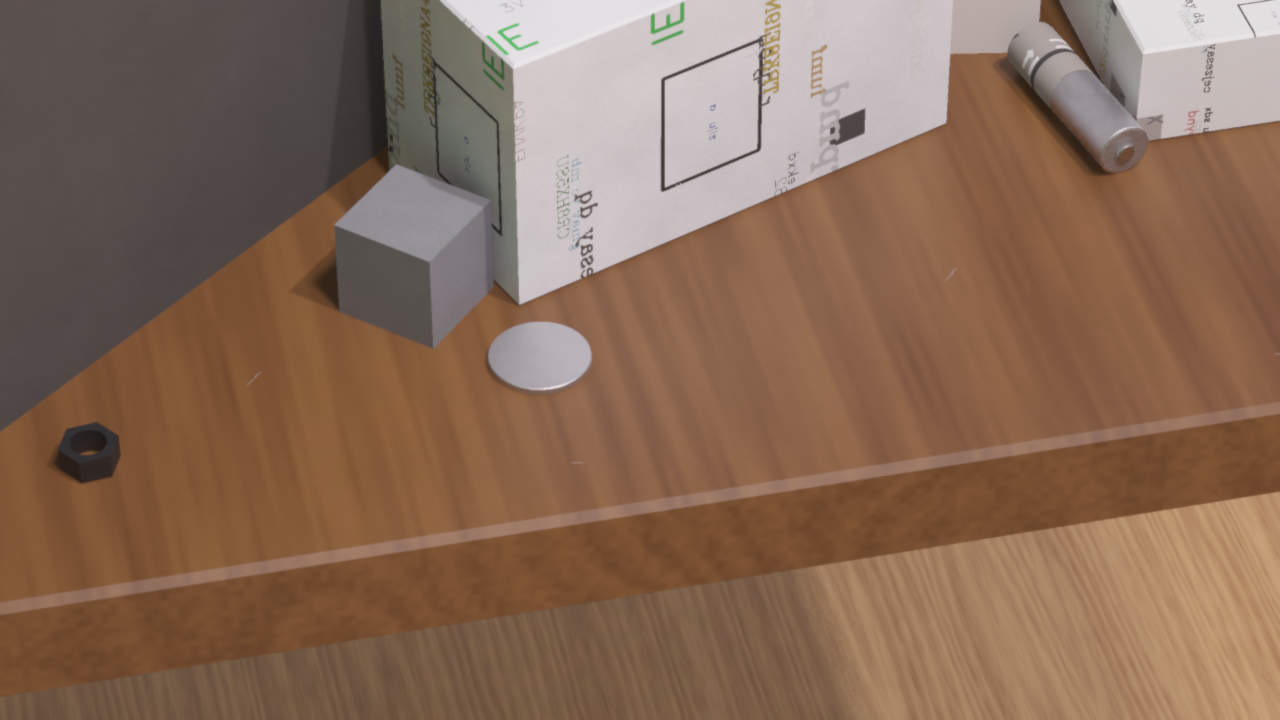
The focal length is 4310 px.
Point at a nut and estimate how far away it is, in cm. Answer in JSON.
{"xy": [86, 443], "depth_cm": 102.3}
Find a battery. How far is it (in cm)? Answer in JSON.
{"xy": [1077, 97], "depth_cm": 110.7}
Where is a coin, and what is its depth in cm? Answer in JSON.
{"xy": [539, 358], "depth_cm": 104.6}
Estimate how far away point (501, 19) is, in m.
1.030
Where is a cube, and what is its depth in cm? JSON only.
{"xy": [414, 256], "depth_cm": 103.6}
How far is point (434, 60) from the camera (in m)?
1.053
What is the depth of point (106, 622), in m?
0.994
